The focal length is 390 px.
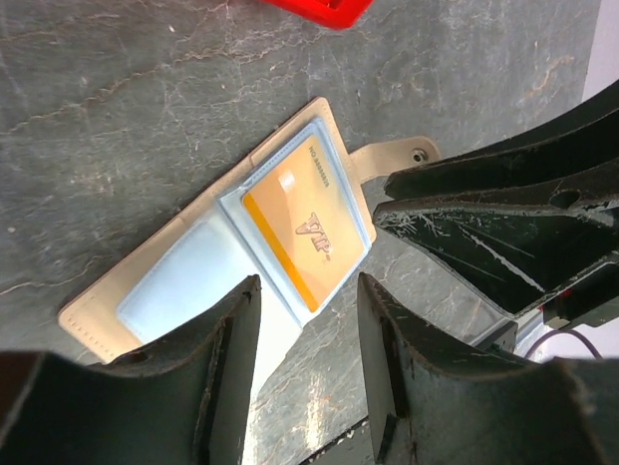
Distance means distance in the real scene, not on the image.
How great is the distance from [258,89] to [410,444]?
6.33 inches

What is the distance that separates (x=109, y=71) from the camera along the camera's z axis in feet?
0.453

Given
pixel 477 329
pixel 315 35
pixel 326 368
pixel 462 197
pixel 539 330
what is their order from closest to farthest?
pixel 462 197
pixel 315 35
pixel 326 368
pixel 477 329
pixel 539 330

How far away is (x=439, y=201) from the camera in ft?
0.557

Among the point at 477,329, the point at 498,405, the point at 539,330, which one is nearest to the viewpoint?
the point at 498,405

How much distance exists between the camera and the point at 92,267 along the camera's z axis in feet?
0.482

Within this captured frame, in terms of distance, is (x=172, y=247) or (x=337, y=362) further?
(x=337, y=362)

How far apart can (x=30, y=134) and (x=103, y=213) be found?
0.034m

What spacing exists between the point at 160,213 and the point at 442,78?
0.764 ft

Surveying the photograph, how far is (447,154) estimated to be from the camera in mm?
319

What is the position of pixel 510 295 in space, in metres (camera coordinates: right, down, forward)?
(0.092, 0.029, 0.176)

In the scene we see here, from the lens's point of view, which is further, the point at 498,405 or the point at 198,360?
the point at 198,360

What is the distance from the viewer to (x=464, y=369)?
6.7 centimetres

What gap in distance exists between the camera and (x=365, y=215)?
0.823ft

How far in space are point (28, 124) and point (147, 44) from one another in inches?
1.97

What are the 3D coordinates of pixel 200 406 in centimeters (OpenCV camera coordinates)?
(-1.9, 3.0, 6.8)

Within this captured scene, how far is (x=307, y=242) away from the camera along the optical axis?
210 millimetres

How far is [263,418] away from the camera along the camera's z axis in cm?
22.7

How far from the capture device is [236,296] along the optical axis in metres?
0.119

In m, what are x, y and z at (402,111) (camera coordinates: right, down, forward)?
(0.063, -0.082, 0.264)

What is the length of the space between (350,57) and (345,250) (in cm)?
11.1

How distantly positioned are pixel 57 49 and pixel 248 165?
0.084 m

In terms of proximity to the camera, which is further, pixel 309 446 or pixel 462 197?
pixel 309 446
